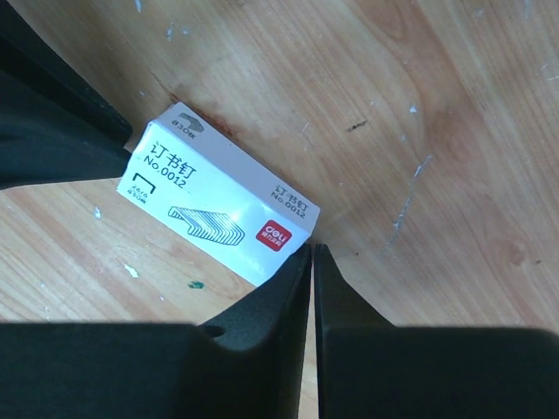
the small white box near (x=195, y=181) real width	3.1cm
the small white box near (x=195, y=181) span	5.4cm
the small white box near (x=195, y=181) distance to camera	12.1cm
